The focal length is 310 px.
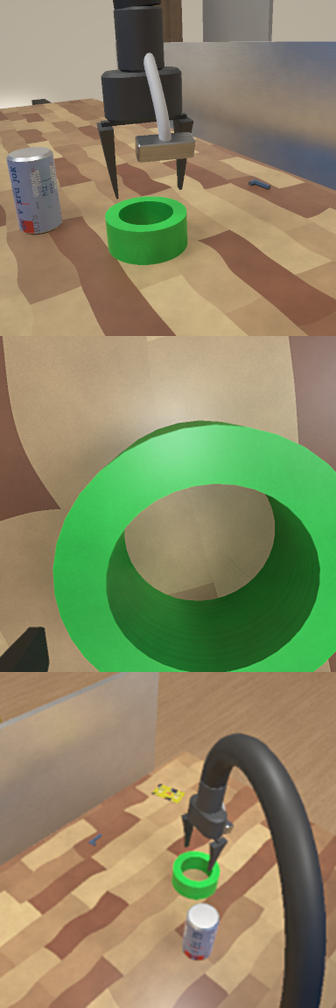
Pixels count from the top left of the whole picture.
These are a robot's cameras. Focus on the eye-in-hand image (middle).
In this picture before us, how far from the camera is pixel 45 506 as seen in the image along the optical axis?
0.150 meters

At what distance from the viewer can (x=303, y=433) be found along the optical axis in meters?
0.140

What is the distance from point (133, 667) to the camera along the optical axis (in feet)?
0.388

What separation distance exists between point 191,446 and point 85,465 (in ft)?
0.223

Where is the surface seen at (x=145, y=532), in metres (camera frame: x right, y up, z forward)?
(-0.012, -0.014, 0.154)

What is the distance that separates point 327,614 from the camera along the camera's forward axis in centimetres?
11.2

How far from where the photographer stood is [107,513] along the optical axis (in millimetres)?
100

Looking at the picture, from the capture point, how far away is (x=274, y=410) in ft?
0.449

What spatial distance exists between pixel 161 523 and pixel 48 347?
0.092 meters

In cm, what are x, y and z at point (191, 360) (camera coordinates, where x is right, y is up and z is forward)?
(1.0, 6.2, 13.1)

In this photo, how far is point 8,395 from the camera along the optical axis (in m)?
0.135

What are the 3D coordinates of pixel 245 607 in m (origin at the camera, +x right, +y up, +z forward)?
(0.038, -0.050, 0.148)

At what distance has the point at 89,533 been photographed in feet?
0.336

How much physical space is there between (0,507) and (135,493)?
3.45 inches

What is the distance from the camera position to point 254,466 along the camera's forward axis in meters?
0.096
